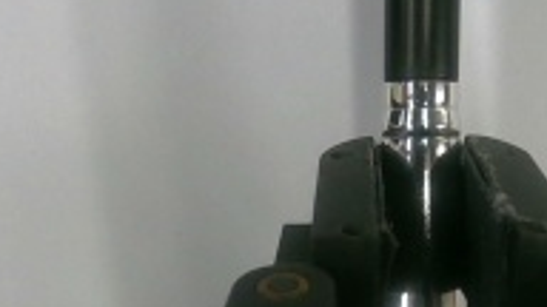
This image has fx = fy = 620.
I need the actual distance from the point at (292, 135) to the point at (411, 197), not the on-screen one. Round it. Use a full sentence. Taking depth into account, the point at (292, 135) and the point at (411, 197) are 2 inches apart.
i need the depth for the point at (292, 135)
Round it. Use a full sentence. Seen from the camera, the point at (292, 135) lies at a depth of 5 inches.
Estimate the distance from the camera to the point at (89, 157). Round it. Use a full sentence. The photo places the point at (89, 157) at a depth of 6 inches.
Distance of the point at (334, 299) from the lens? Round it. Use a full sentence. Measured from the camera, the point at (334, 299) is 3 inches away.
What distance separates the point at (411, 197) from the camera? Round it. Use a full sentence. Seen from the camera, the point at (411, 197) lies at a depth of 4 inches.
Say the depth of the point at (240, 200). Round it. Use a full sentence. The z-distance from the camera to the point at (240, 200) is 6 inches.
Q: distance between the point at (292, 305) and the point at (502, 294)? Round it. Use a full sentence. The distance from the point at (292, 305) to the point at (502, 294) is 1 inch.
